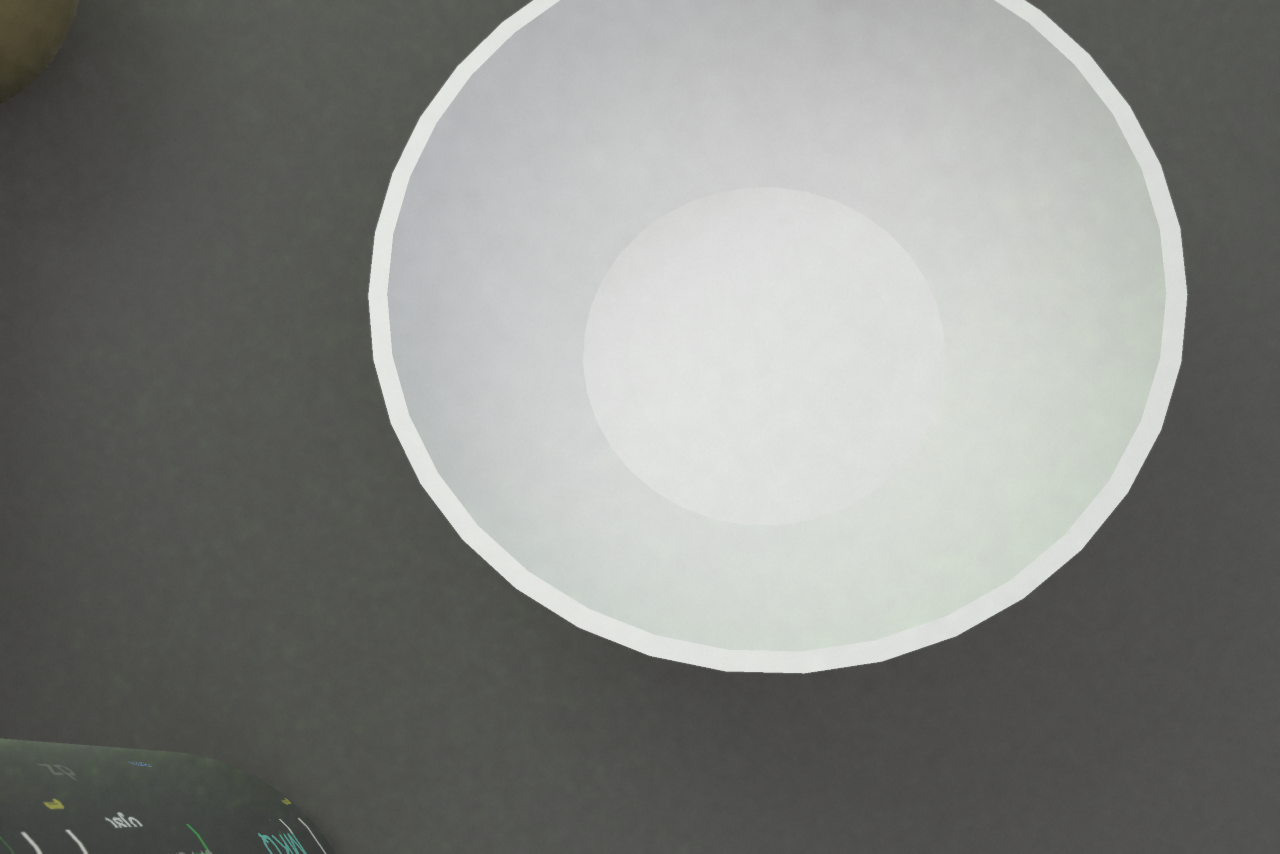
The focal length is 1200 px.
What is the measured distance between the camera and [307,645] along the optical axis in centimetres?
21.8

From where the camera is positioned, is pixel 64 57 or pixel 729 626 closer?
pixel 729 626

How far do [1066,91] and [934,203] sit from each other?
33 mm

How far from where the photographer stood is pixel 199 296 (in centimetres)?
24.0

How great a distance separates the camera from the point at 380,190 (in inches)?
9.59

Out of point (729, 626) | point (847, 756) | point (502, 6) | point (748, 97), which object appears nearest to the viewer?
point (729, 626)

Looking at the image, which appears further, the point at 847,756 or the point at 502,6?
the point at 502,6

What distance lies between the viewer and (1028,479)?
0.633 ft

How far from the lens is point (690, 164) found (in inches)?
9.05

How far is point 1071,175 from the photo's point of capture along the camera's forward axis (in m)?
0.200

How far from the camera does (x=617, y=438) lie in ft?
0.720

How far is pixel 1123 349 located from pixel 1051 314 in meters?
0.019

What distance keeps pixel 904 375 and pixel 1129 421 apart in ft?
0.160

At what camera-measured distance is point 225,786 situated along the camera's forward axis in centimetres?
18.6

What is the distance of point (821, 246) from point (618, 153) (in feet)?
0.138

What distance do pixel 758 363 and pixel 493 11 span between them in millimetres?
98

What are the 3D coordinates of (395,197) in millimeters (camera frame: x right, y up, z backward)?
(-40, 37, -195)

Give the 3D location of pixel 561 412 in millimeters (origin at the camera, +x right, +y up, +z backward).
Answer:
(-14, 3, -217)

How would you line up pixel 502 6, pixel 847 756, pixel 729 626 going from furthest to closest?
pixel 502 6
pixel 847 756
pixel 729 626

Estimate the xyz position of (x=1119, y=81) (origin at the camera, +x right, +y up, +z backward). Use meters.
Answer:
(0.095, 0.068, -0.238)

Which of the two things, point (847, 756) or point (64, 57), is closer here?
point (847, 756)

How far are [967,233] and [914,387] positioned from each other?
3.0 cm

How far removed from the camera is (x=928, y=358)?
8.64 inches
